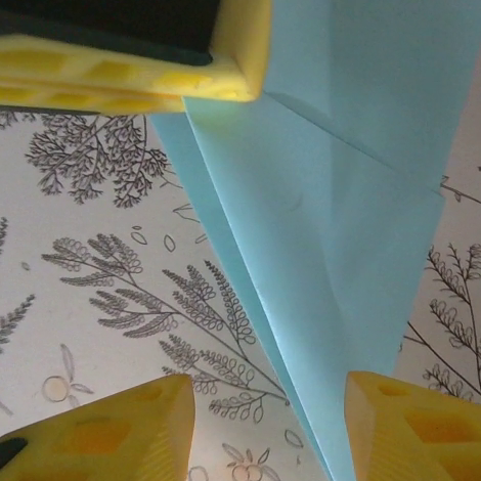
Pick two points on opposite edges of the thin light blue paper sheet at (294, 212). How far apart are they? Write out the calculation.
Actual span ≈ 7.8 cm
Edges: (186, 188), (429, 244)
Apparent span = √((429 − 186)² + (244 − 188)²) = 249 px
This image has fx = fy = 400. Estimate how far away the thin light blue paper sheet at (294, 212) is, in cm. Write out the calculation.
Depth = focal length × actual span ÷ apparent span = 400 × 7.8 ÷ 249 = 12.5 cm
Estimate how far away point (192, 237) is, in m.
0.128
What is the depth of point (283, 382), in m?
0.121
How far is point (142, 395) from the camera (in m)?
0.080
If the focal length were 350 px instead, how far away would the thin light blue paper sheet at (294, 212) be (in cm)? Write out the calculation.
Depth = focal length × actual span ÷ apparent span = 350 × 7.8 ÷ 249 = 11.0 cm
